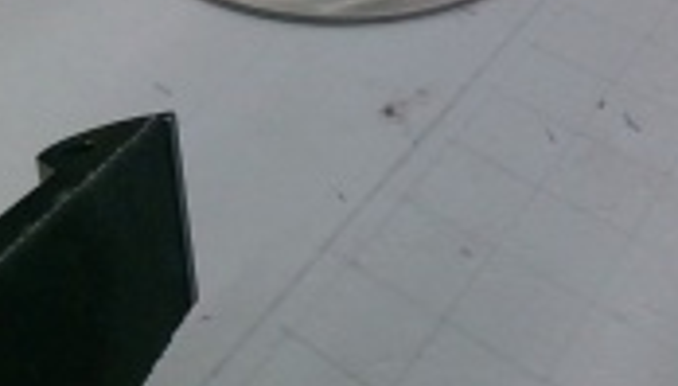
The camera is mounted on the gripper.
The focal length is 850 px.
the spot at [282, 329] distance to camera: 178mm.
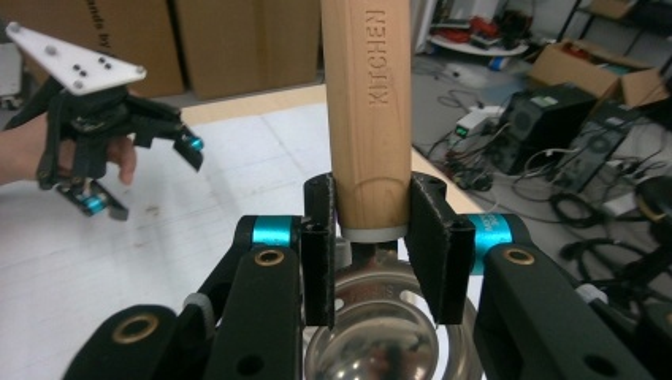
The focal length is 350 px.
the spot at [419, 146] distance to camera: 1853mm.
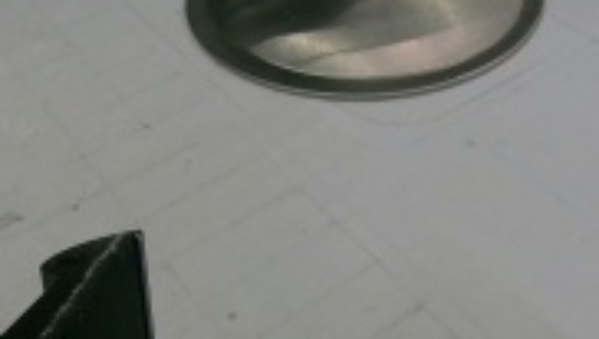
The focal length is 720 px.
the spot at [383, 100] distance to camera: 256mm.
